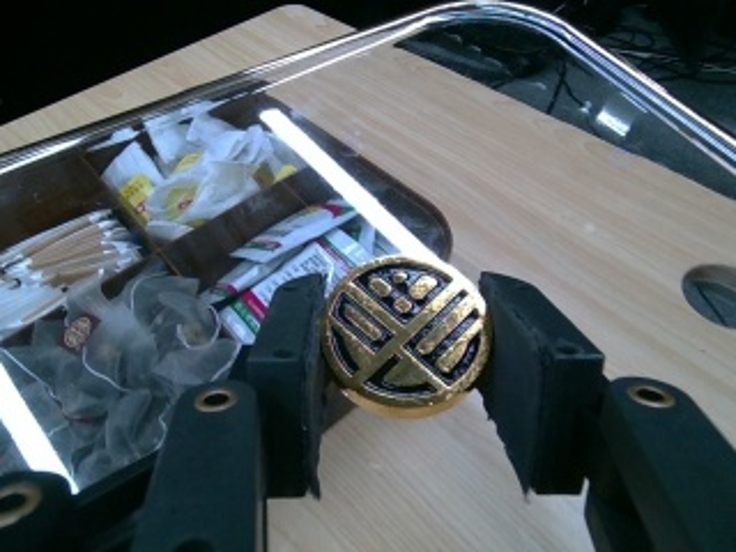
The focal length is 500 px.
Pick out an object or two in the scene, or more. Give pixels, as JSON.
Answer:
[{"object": "clear lid", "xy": [562, 70]}]

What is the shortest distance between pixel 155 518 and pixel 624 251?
1.118ft

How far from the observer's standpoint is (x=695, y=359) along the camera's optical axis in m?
0.28

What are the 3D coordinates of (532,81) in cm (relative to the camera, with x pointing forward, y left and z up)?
(168.1, -55.0, 65.2)

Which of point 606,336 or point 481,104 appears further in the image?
point 481,104

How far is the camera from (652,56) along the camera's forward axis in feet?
5.54

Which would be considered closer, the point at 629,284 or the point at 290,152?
the point at 629,284

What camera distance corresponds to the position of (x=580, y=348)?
73 mm

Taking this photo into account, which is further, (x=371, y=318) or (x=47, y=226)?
(x=47, y=226)

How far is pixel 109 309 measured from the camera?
0.814 feet

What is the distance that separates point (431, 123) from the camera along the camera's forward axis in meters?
0.43

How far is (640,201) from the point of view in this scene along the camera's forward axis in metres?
0.36

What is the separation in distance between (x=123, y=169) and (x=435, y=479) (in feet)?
0.94

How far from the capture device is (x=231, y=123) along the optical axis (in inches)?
15.27

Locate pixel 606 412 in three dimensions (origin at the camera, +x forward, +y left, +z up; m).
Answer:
(0.069, -0.033, -0.019)

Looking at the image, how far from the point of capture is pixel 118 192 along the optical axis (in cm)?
33.8

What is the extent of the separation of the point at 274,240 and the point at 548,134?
0.843 ft

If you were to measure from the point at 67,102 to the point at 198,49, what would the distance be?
14.7 centimetres
